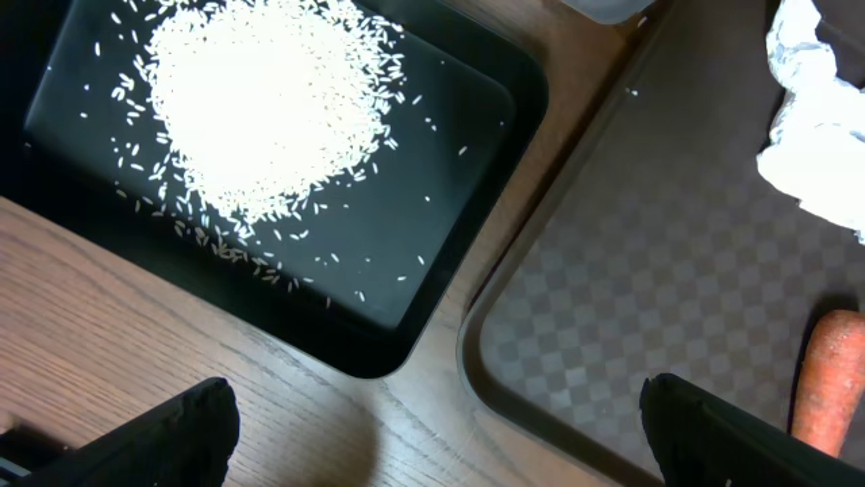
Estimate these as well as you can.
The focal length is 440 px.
[request] Does the end effector need a leftward or rightward shift to align with the black tray at (380, 227)?
[a] left
[b] right
[reply] [a] left
[request] The gripper needs to line up with the white tissue at (812, 161); what side-to-side move does that take?
[a] 8 inches to the left
[b] 8 inches to the right
[reply] [b] 8 inches to the right
[request] What's the remaining forward stroke to the white tissue at (812, 161)?
[a] 30 inches
[b] 7 inches
[c] 14 inches
[reply] [b] 7 inches
[request] Forward distance along the gripper's axis, fingertips to the black tray at (380, 227)?
[a] 7 inches
[b] 16 inches
[c] 25 inches
[d] 10 inches
[reply] [a] 7 inches
